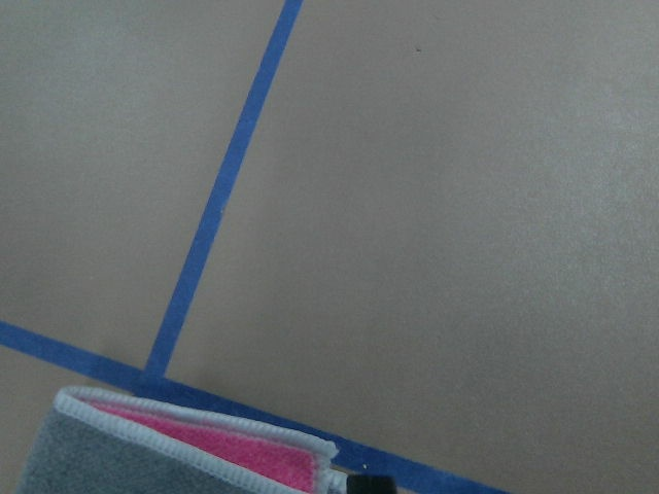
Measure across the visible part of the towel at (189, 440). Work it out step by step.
Actual size ≈ 10.9 cm
Opposite edges: (36, 440), (321, 440)
Apparent size = 321 − 36 = 285 px
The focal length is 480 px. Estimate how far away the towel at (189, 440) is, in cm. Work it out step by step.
Distance = focal length × actual size ÷ apparent size = 480 × 10.9 ÷ 285 = 18.4 cm
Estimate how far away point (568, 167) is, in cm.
20.1
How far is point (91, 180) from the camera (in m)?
0.245
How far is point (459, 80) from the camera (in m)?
0.225
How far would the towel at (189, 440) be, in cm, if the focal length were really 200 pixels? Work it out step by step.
Distance = focal length × actual size ÷ apparent size = 200 × 10.9 ÷ 285 = 7.6 cm
